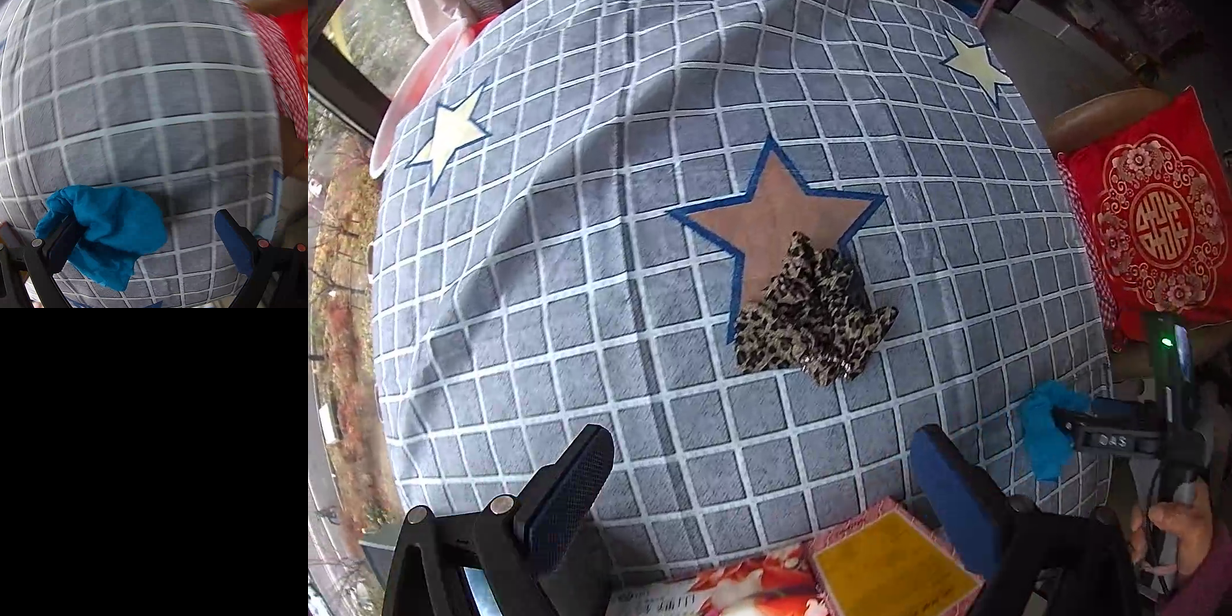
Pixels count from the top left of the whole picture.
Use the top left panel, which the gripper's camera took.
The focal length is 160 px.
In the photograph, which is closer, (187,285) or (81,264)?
(81,264)

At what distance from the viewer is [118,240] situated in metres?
0.086

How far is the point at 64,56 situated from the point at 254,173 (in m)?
0.196

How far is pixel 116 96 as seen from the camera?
0.106 meters

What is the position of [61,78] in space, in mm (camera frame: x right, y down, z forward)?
(-75, -64, 101)

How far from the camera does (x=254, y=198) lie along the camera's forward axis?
0.122 m

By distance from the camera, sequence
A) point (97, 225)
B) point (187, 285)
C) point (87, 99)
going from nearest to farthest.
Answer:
point (97, 225), point (87, 99), point (187, 285)

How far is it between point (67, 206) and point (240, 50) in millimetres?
186

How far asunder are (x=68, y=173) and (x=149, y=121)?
77mm

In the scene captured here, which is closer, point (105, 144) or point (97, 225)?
point (97, 225)

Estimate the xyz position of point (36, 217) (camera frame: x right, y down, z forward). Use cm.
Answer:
(-12.3, 6.3, 11.7)

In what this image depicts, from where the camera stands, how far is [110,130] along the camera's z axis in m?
0.110

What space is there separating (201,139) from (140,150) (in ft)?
0.151

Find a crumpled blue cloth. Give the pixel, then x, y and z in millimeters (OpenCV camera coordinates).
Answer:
(108, 227), at (-27, 44, 82)

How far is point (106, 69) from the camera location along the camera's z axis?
10.3cm

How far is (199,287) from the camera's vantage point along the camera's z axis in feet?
0.453

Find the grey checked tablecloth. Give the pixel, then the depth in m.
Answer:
(138, 114), 0.109 m

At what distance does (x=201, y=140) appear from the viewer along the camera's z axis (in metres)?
0.113

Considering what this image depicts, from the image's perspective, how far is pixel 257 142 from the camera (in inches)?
4.48
